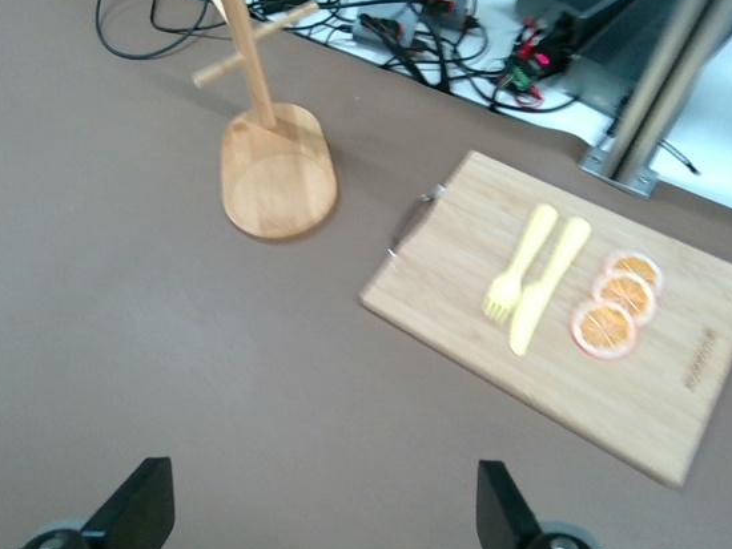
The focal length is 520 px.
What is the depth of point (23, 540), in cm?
45.6
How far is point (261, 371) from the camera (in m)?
0.520
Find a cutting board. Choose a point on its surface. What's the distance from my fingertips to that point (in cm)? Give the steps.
Where the fingertips would meet: pixel (324, 489), depth ~ 16.4 cm
Cutting board: pixel (643, 404), depth ~ 46.3 cm
Ahead = object depth - fingertip depth = 46.3 - 16.4 = 29.9 cm
Right of the fingertips ~ 26.9 cm
Down from the fingertips ~ 3.8 cm
Total distance = sqrt(ahead**2 + right**2 + down**2) = sqrt(29.9**2 + 26.9**2 + 3.8**2) = 40.4 cm
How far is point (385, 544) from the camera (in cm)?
43.6
